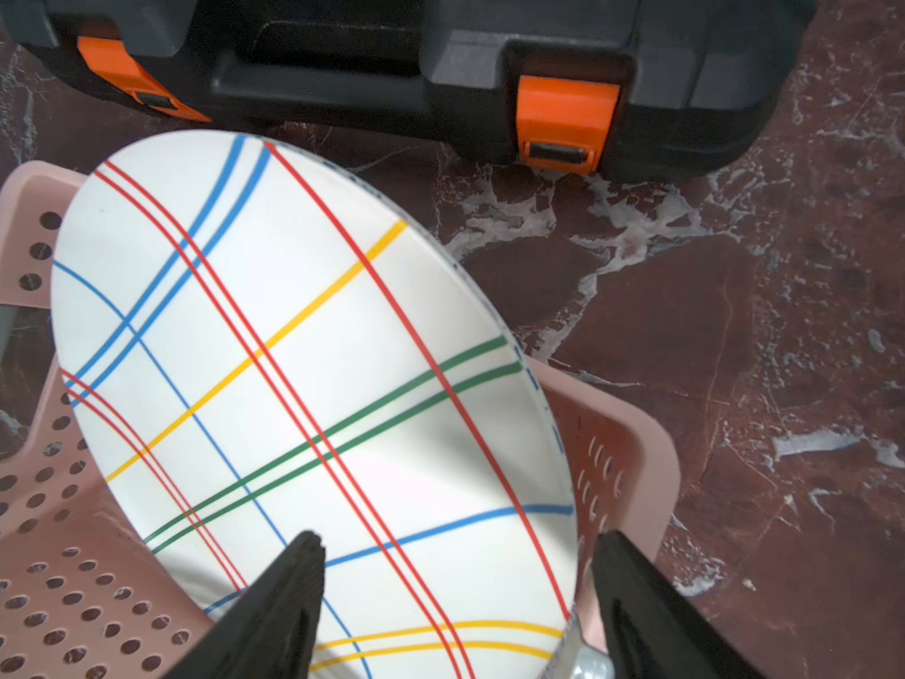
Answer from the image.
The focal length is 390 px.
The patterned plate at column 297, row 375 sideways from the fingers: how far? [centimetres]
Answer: For the patterned plate at column 297, row 375: 5.6 centimetres left.
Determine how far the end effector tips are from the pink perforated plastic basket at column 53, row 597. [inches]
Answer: About 10.2 inches from the pink perforated plastic basket at column 53, row 597.
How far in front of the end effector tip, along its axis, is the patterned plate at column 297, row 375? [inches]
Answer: Looks like 1.9 inches.
